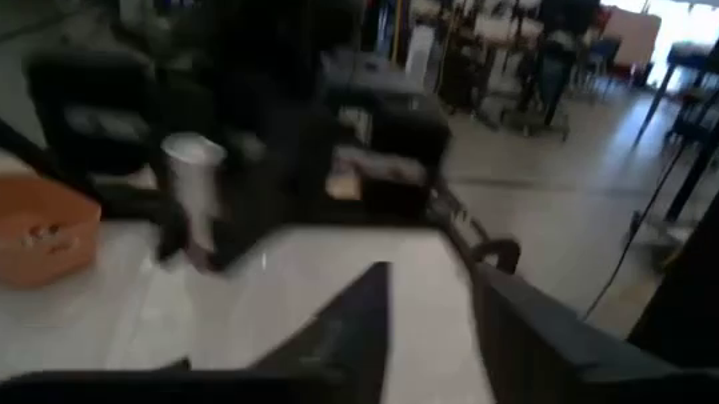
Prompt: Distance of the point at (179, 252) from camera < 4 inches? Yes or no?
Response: No

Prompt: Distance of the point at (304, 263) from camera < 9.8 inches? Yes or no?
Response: No

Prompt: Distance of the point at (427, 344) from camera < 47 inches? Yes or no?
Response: Yes

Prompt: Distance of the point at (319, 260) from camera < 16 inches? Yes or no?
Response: No

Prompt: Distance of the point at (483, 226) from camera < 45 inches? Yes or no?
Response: No

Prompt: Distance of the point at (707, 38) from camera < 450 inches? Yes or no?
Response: Yes

